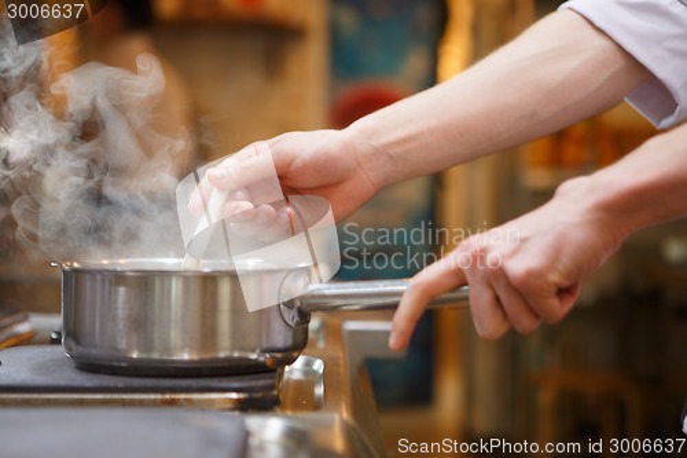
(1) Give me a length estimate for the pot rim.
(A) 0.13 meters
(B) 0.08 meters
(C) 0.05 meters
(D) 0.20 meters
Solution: D
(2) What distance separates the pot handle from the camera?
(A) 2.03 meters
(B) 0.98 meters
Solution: B
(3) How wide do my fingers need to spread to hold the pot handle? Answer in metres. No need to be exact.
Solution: 0.02 meters
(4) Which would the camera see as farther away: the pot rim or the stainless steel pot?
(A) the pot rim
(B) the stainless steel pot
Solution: A
